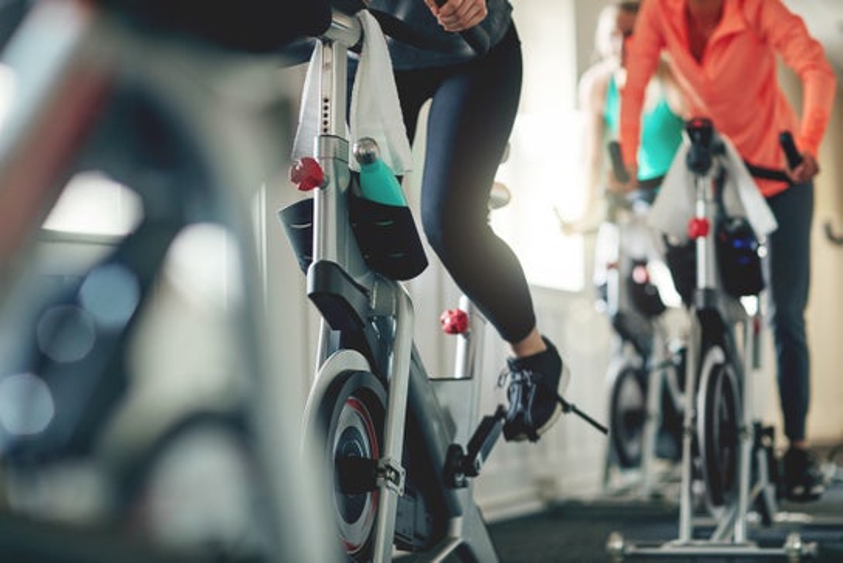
How broad is the water bottle at pixel (377, 176)?
0.07 metres
Depth of the black leggings at pixel (470, 177) from the viewer?
3.79 metres
Camera distance of the white towel at pixel (364, 103)?
3.39 metres
